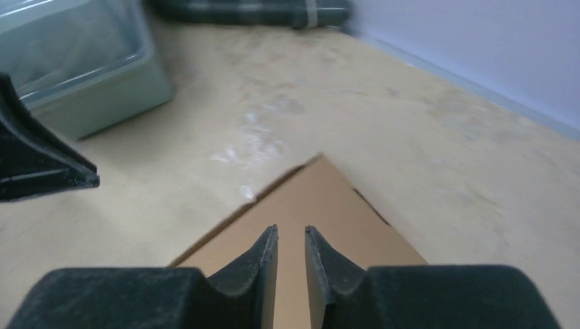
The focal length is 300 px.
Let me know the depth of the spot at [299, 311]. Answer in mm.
Looks like 312 millimeters.
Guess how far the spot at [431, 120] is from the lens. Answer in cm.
Approximately 46.1 centimeters.
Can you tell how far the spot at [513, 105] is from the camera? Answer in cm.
About 46.3 centimeters.
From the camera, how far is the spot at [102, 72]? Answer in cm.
40.0 centimeters from the camera.
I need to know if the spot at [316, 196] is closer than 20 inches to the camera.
Yes
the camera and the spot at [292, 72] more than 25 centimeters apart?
Yes
